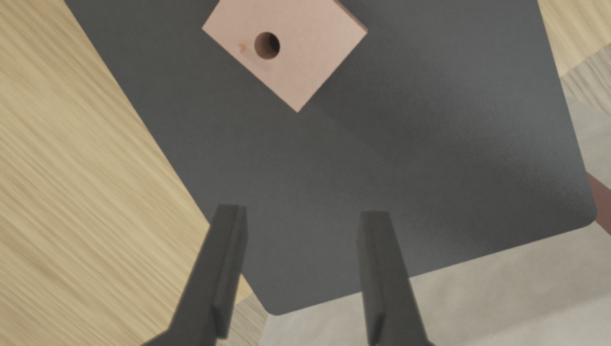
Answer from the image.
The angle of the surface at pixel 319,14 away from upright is 90°.
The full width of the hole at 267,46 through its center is 2.2 centimetres.
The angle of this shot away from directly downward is 25°.
